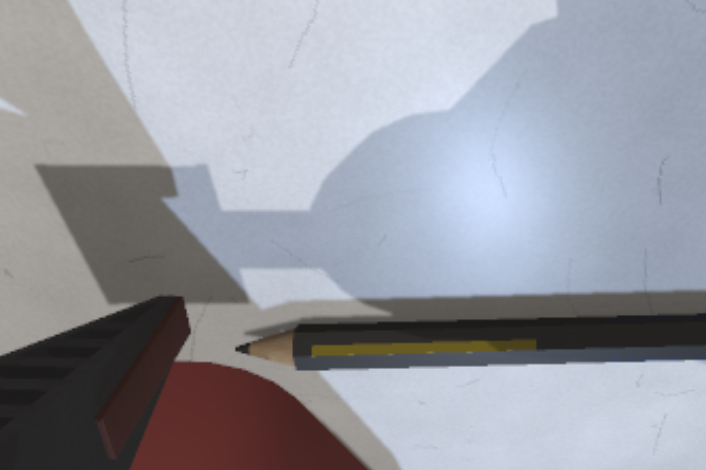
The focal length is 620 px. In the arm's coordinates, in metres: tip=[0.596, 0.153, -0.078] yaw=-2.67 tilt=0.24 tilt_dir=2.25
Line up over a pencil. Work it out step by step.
Pencil: at (522, 341)
Where the gripper would land: (492, 240)
Error right in the picture ≈ 0.007 m
Error up in the picture ≈ -0.020 m
Picture right, in the arm's axes = (cos(yaw), sin(yaw)) = (cos(-2.67), sin(-2.67)) = (-0.891, -0.454)
Picture up, in the arm's axes = (-sin(yaw), cos(yaw)) = (0.454, -0.891)
Move = error right × picture right + error up × picture up = 0.007 × (-0.891, -0.454) + (-0.020) × (0.454, -0.891) = (-0.015, 0.015) m
New position = tip + move = (0.596, 0.153) + (-0.015, 0.015) = (0.581, 0.168) m
Length of the move = √((-0.015)² + 0.015²) = 0.021 m
Lined up before moving (within 0.02 m)? 0.021 ≥ 0.02, so no
